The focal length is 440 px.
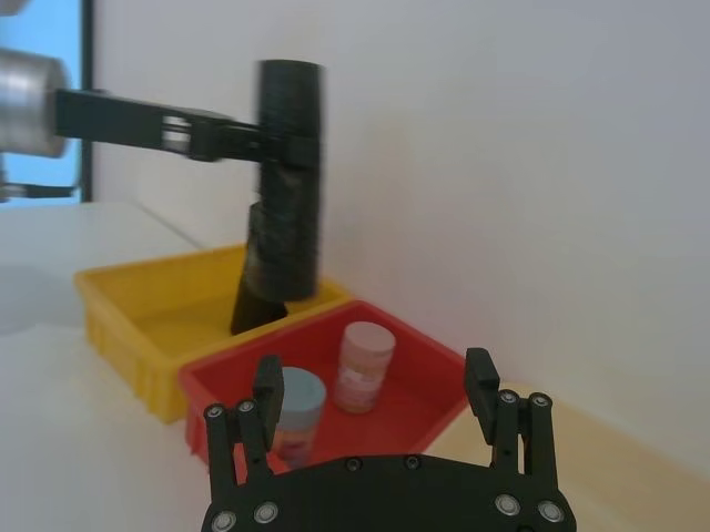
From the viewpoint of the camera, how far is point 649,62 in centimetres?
32.1

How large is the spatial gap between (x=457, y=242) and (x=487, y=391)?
0.31m

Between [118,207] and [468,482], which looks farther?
[118,207]

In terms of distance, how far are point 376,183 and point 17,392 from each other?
1.291ft

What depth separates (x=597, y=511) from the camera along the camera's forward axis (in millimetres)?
391

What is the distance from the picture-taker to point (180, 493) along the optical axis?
0.32m

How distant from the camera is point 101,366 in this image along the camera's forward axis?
41.7 centimetres

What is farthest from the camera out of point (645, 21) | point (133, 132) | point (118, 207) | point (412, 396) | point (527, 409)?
point (118, 207)

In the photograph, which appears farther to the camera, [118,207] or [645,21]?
[118,207]

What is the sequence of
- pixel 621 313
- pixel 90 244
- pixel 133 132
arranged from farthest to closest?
pixel 90 244 > pixel 621 313 > pixel 133 132

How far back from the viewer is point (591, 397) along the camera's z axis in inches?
15.75

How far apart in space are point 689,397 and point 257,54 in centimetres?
59.2

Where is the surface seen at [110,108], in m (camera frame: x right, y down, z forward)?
(-0.139, -0.090, 0.244)

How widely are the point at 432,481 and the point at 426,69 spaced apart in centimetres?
41.1

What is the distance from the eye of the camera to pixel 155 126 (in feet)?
0.81

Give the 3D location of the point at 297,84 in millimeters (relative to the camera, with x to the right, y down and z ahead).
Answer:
(-35, -107, 257)

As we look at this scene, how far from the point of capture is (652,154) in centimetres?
33.1

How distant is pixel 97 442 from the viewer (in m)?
0.34

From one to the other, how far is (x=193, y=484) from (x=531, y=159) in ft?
1.28

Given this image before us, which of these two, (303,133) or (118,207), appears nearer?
(303,133)

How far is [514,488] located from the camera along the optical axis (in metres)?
0.10

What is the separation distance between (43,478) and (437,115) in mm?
447

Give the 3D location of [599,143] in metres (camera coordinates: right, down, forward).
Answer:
(0.198, -0.100, 0.352)
